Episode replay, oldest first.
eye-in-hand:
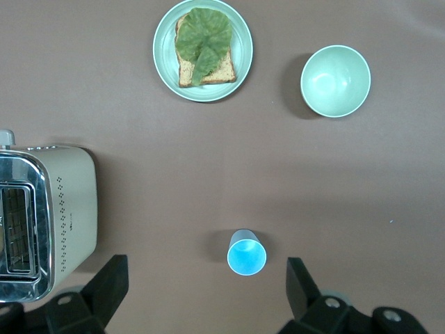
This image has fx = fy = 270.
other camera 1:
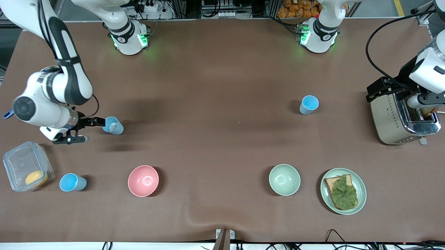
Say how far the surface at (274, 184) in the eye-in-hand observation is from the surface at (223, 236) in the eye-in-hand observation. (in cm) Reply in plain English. They're about 16.5 centimeters apart.
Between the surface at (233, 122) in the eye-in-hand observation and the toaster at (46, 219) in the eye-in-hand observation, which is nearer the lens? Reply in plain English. The nearer one is the toaster at (46, 219) in the eye-in-hand observation.
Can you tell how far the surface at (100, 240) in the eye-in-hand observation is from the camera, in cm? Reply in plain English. That's 61.0 centimeters.
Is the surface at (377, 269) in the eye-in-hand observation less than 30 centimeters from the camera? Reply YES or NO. NO
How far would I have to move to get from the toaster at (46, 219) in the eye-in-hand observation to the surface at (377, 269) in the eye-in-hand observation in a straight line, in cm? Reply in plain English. approx 68.8 centimeters
